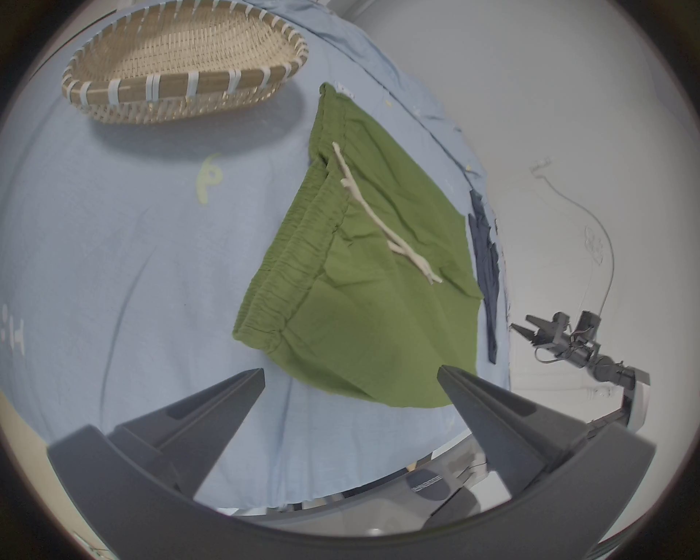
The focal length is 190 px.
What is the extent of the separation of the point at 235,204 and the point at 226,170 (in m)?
0.037

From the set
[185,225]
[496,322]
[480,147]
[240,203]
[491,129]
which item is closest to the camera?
[185,225]

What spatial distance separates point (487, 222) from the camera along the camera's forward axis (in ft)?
2.185

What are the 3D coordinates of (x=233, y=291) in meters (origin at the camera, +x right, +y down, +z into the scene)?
(-0.089, 0.009, 0.128)

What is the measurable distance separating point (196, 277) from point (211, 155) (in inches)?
4.43

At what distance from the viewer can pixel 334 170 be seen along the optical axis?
176mm

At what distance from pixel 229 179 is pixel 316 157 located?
0.296 ft

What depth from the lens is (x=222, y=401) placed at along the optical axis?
53 mm

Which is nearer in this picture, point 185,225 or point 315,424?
point 185,225

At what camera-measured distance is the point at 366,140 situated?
0.224m

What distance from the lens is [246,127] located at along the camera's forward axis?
0.150m

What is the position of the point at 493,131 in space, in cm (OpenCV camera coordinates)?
(120.1, -124.8, 108.5)

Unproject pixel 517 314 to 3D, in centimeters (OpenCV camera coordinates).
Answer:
(85.1, 17.8, 75.6)

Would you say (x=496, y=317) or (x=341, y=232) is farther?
(x=496, y=317)

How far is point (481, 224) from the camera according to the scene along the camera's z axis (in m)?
0.631

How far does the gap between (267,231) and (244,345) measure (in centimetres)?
9.6

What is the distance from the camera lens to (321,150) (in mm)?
176

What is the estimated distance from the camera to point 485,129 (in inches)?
43.27

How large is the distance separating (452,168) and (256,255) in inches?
30.32

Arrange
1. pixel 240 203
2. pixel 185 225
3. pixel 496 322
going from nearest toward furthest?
pixel 185 225 < pixel 240 203 < pixel 496 322

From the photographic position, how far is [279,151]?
171 millimetres

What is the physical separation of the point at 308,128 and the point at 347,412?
1.104 feet

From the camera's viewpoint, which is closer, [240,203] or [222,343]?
[222,343]
